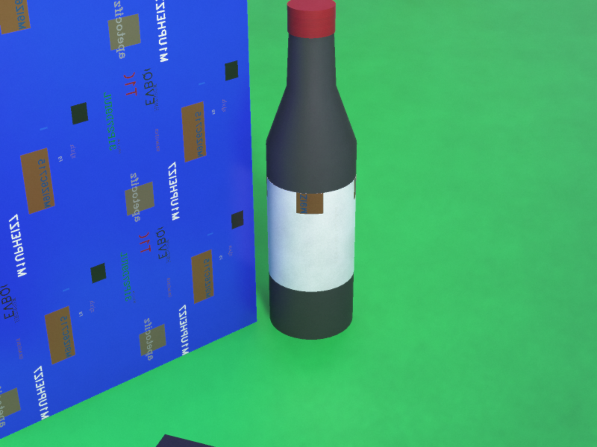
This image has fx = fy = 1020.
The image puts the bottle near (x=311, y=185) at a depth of 65.3 centimeters.
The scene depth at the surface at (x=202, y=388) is 66.5 centimeters.
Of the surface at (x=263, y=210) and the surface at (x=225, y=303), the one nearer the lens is the surface at (x=225, y=303).
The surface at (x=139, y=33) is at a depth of 57.6 centimeters.
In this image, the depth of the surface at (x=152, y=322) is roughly 66.6 centimeters.
